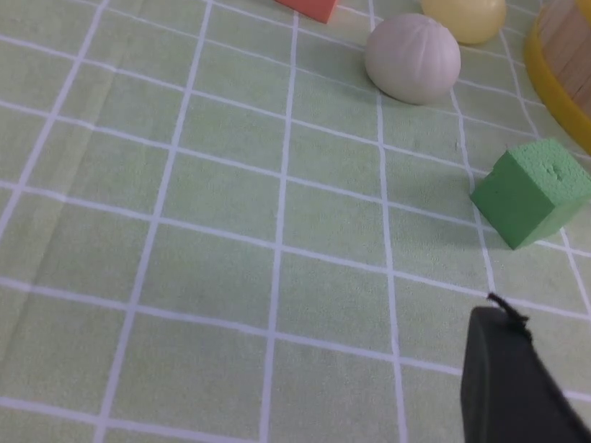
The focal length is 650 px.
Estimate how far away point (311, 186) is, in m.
0.282
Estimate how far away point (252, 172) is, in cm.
27.6
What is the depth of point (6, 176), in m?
0.235
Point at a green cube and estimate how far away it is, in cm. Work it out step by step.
Location: (538, 186)
Edge pixels: (493, 226), (571, 155)
Size in the image = sqrt((571 - 493)^2 + (226 - 155)^2) = 105 px
Actual size: about 4.8 cm
Distance from the camera = focal length * actual size / size in the image = 650 * 4.8 / 105 = 29.7 cm
